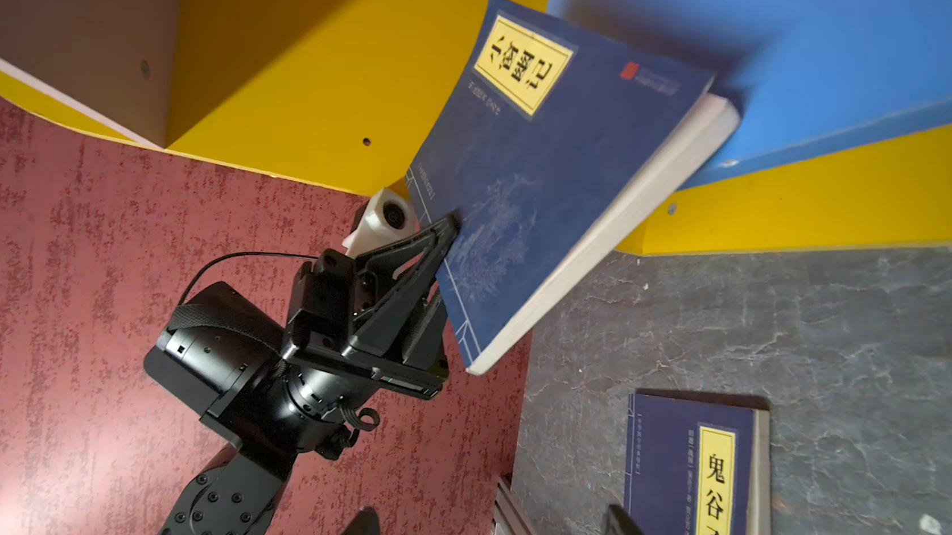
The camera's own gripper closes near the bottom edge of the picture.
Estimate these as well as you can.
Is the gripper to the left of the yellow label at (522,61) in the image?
Yep.
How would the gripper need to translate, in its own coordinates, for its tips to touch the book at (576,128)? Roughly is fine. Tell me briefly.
That's 4cm right, 8cm up and 10cm forward.
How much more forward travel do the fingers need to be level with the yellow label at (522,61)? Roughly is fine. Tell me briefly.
Still 16cm.
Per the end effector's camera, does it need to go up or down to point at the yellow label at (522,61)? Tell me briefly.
Up, in the image.
